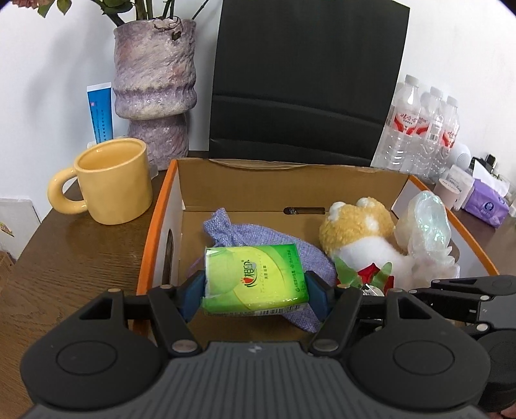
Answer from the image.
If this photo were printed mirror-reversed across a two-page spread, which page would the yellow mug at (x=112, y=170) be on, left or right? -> right
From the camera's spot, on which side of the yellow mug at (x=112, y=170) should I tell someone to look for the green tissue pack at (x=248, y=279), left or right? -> right
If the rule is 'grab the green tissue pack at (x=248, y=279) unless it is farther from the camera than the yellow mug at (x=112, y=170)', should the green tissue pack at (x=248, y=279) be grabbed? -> yes
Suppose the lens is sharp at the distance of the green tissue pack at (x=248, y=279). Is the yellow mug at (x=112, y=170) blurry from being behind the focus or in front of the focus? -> behind the focus
